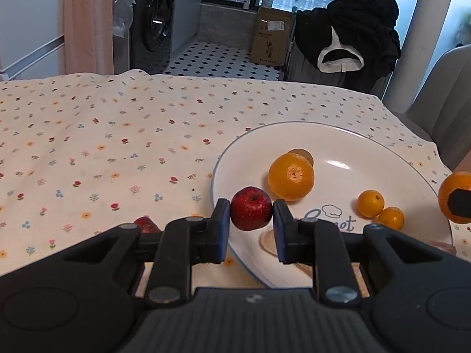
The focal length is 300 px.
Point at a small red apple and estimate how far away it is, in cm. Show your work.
Pixel: (250, 205)
Opposite edges: (230, 208), (272, 208)
Size in pixels = 272 - 230 = 42 px
Actual size ≈ 1.9 cm
Distance = focal length × actual size / size in pixels = 300 × 1.9 / 42 = 13.6 cm
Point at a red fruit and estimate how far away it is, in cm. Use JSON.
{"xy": [146, 219], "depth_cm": 19.7}
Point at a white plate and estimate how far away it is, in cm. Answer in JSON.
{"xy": [352, 164], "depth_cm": 29.9}
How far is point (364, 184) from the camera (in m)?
0.288
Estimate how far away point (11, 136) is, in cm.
25.7
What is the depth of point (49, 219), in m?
0.194
